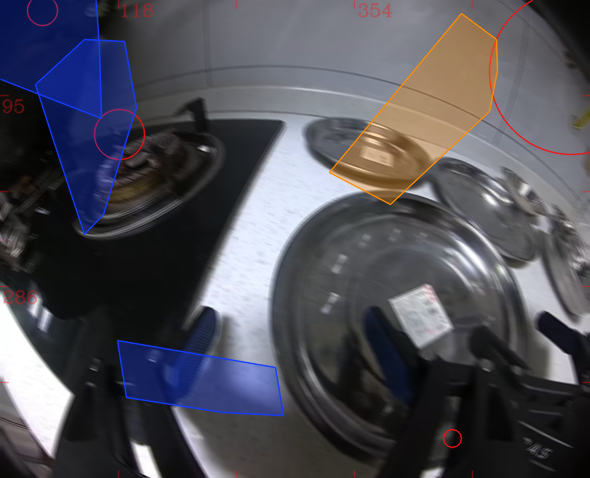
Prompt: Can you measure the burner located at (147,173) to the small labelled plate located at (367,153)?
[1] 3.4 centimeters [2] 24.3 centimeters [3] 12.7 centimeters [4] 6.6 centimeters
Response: 2

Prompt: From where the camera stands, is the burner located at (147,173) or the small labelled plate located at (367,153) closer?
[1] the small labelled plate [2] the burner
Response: 2

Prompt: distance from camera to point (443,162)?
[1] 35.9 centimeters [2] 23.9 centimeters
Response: 2

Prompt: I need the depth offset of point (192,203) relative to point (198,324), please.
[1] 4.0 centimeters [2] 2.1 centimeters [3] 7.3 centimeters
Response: 3

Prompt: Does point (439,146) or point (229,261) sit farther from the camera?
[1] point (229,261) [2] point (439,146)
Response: 2

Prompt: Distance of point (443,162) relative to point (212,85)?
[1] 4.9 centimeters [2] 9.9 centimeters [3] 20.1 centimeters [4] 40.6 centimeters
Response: 4

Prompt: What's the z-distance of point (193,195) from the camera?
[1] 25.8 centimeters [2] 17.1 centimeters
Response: 2

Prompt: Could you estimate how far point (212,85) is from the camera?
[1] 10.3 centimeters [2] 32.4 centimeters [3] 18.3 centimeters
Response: 2

